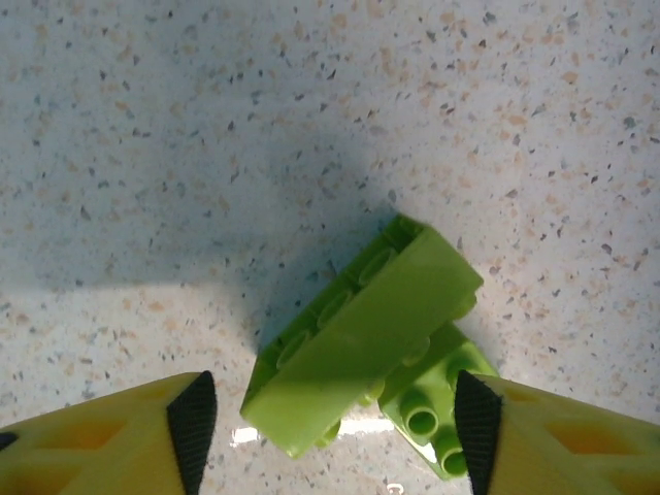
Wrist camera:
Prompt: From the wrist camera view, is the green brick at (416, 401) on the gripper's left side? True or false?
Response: false

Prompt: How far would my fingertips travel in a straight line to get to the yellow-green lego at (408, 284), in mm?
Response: around 31 mm

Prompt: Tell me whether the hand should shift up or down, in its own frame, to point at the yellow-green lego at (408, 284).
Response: up

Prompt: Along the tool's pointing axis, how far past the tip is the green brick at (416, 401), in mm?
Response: around 9 mm

